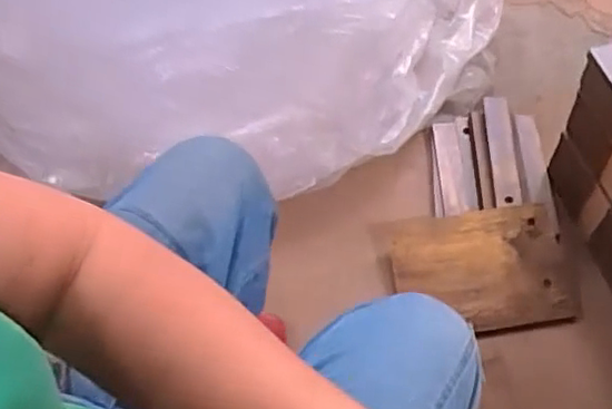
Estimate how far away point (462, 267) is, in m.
0.975
